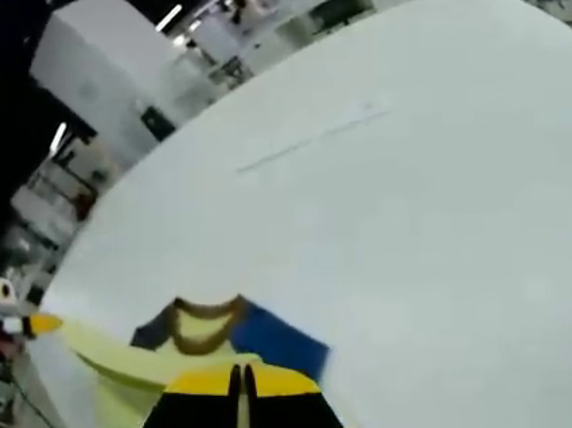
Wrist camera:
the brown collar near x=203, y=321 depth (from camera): 0.31 meters
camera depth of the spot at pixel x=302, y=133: 0.48 meters
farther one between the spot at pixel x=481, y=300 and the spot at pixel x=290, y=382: The spot at pixel x=481, y=300
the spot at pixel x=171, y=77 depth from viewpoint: 2.41 meters
